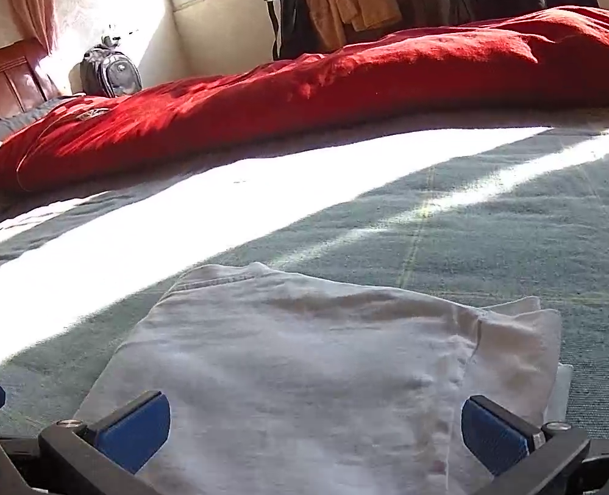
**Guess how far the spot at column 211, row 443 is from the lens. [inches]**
Around 7.2in

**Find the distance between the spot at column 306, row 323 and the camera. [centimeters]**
Around 24.7cm

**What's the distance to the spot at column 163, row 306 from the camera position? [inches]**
Around 11.2in

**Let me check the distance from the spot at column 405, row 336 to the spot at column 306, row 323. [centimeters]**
Around 5.7cm

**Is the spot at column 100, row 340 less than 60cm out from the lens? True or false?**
True

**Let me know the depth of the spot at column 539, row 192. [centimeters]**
Around 36.8cm

